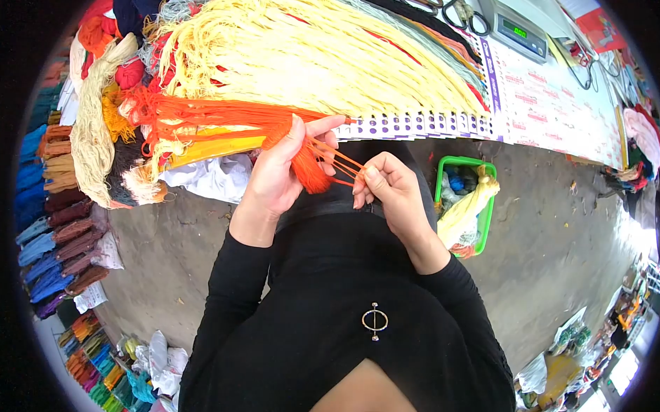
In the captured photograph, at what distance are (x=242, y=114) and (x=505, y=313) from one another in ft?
6.640

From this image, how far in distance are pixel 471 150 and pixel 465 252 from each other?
0.519 meters

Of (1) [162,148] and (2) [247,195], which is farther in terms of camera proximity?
(1) [162,148]

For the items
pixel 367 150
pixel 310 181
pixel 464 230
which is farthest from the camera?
pixel 464 230

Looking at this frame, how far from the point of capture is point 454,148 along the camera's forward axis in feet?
2.937

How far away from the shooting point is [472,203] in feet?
2.525

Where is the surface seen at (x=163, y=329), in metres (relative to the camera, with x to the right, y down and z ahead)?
(-1.881, 1.312, 1.540)

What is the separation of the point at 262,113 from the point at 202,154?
6.41 inches

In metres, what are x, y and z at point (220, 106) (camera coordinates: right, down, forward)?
(-0.207, -0.187, 0.335)

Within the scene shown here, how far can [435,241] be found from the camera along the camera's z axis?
0.262 meters

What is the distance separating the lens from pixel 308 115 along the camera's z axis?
0.319 meters

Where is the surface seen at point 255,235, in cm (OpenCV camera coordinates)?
(-9.5, 3.7, 26.1)

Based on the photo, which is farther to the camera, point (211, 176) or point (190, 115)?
point (211, 176)

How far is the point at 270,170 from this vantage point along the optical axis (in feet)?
0.716

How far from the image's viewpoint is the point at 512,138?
30.4cm

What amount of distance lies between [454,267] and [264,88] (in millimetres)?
423

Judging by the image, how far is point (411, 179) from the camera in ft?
0.804

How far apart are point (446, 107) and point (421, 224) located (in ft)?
0.710

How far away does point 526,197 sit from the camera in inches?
36.27

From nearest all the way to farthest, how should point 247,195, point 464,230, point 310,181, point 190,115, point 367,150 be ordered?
point 247,195 < point 310,181 < point 190,115 < point 367,150 < point 464,230

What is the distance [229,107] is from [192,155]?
0.461 feet

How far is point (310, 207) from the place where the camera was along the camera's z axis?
44.3cm

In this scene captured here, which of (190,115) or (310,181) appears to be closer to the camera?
(310,181)
